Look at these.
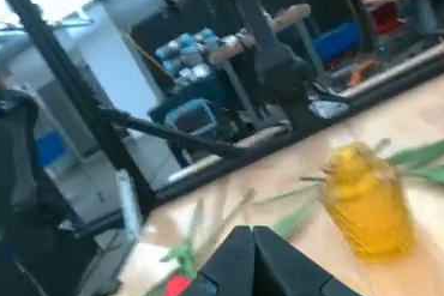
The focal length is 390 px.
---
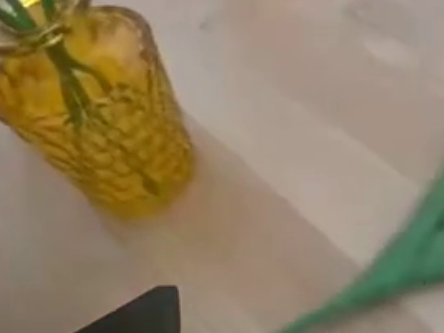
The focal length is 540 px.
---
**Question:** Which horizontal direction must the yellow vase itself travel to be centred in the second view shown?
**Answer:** right

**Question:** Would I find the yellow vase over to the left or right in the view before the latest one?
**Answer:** right

